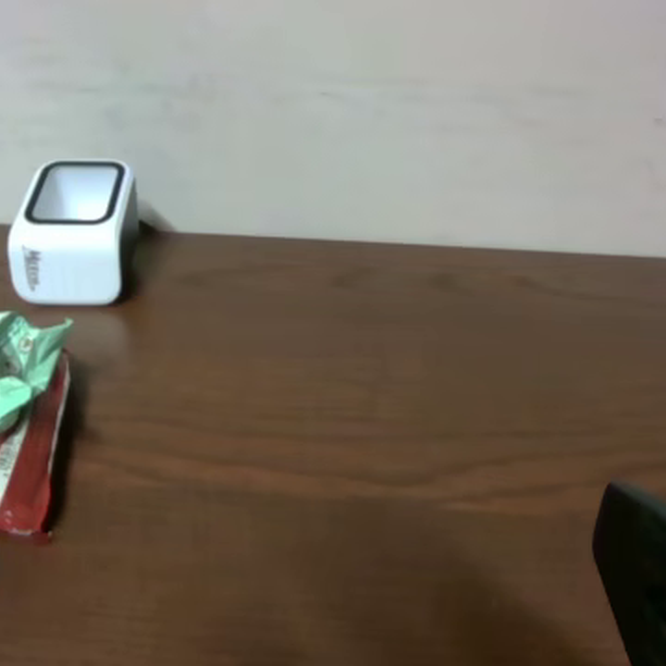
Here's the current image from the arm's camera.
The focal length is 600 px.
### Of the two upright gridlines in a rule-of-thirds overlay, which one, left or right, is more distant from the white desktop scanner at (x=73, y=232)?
Right.

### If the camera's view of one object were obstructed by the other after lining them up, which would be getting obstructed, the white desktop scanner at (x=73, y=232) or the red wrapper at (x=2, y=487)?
The white desktop scanner.

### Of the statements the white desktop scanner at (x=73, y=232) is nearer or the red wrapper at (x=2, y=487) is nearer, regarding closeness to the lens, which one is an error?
The white desktop scanner is nearer.

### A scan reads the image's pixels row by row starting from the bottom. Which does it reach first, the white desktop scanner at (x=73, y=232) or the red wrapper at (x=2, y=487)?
The red wrapper.

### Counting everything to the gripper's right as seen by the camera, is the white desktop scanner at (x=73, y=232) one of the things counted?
No.

